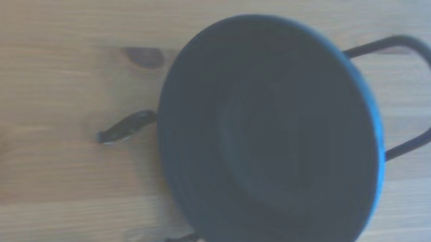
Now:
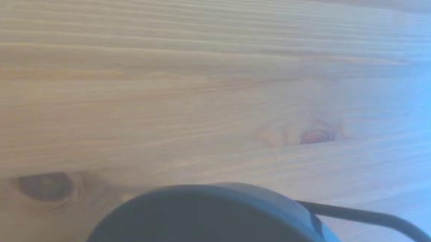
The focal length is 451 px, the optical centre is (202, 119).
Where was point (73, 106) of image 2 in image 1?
[168, 0]
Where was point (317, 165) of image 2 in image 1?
[390, 73]
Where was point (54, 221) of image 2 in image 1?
[150, 83]
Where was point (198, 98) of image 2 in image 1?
[273, 3]
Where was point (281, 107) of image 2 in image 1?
[354, 17]
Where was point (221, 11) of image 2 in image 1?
out of view
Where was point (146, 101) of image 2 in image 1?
[227, 2]
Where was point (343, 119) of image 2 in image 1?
[422, 35]
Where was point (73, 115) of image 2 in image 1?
[167, 7]
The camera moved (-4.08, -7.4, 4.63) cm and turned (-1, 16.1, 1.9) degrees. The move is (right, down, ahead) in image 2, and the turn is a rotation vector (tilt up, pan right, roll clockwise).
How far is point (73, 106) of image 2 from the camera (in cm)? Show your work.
Same point in image 1: (168, 0)
Lens distortion: small
With the camera's turn undone = (168, 0) rotated by (1, -16.1, -1.9) degrees = (29, -13)
Shift in y = -13 - 106 = -119 px
Pixels from centre = -13 - 119 = -132 px
Depth = (focal length * move down - pixels from centre * move ahead) / shift = (451 * (-7.4) - (-132) * 4.63) / (-119) = (-3337.4 - (-611.16)) / (-119) = -2726.24 / (-119) = 22.9 cm
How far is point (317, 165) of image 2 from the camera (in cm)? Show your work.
Same point in image 1: (390, 73)
Lens distortion: small
With the camera's turn undone = (390, 73) rotated by (1, -16.1, -1.9) degrees = (252, 65)
Shift in y = 65 - 165 = -100 px
Pixels from centre = 65 - 119 = -54 px
Depth = (focal length * move down - pixels from centre * move ahead) / shift = (451 * (-7.4) - (-54) * 4.63) / (-100) = (-3337.4 - (-250.02)) / (-100) = -3087.38 / (-100) = 30.9 cm
